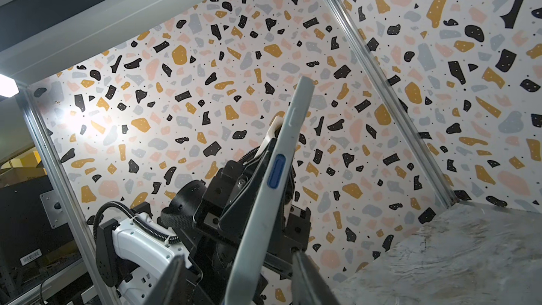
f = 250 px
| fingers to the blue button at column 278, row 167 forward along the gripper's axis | 0.042 meters |
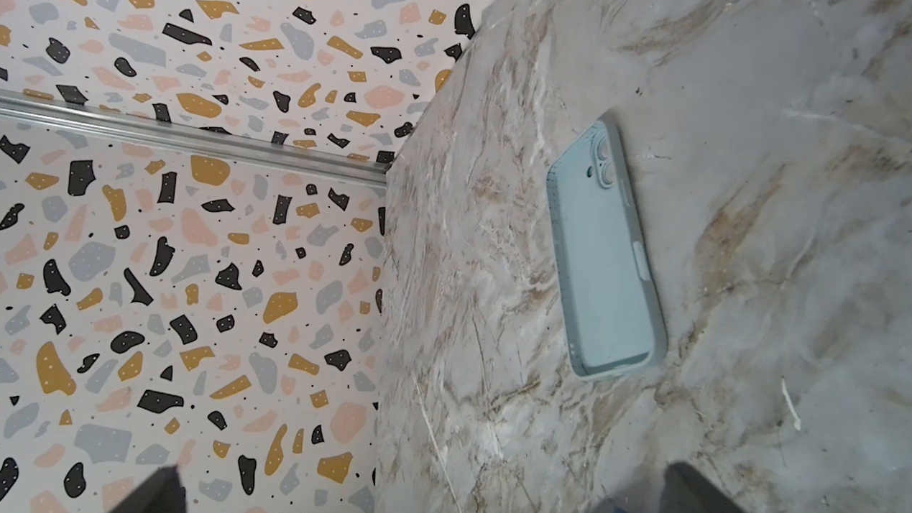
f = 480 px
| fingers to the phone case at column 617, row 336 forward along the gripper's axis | 0.166 meters |
